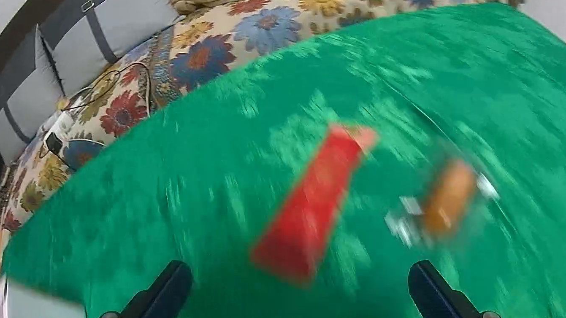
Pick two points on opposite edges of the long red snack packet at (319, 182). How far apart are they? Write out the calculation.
Physical span ≈ 12.1 cm
Endpoints: (277, 275), (345, 127)
Apparent span = sqrt((345 - 277)^2 + (275 - 127)^2) = 163 px
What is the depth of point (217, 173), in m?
0.226
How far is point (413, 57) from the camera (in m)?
0.257
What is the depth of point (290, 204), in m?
0.164
